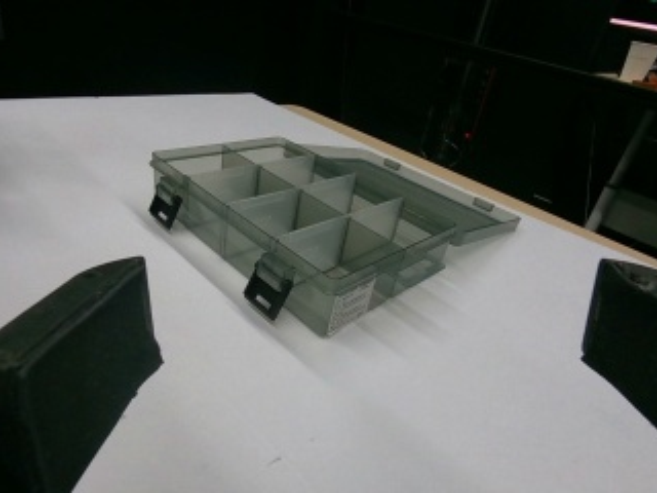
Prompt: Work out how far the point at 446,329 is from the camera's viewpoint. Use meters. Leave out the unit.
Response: 0.279

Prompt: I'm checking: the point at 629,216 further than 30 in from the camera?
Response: yes

